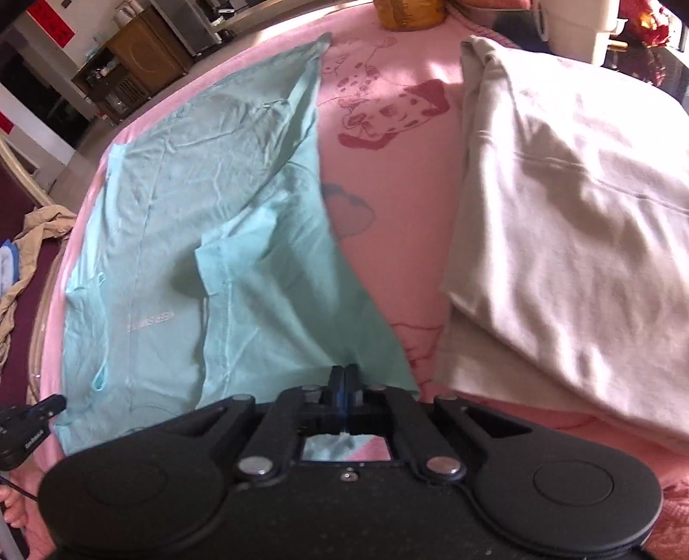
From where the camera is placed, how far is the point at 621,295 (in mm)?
102

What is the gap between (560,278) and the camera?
11.6cm

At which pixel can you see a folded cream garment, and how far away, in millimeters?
(560,207), 122 millimeters

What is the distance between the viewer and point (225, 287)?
20.8 centimetres

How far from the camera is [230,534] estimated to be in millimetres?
37

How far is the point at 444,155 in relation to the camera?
0.663ft

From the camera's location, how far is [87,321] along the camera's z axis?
26.4cm

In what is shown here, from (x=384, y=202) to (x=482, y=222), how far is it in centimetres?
8.9

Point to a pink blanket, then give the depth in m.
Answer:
(401, 207), 0.198 m

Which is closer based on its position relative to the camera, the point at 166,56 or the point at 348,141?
the point at 348,141

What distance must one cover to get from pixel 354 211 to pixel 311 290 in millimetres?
65

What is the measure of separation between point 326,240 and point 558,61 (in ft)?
0.76

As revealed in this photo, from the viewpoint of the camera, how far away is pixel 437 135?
211 millimetres

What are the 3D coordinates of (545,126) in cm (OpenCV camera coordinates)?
(10.4, -9.1, 12.9)

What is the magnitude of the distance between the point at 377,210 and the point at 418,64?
191 millimetres

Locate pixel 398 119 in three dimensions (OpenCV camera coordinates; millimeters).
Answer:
(38, -145, 231)

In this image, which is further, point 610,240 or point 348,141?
point 348,141

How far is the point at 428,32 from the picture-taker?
28.0 centimetres

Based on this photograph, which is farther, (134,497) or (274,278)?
(274,278)
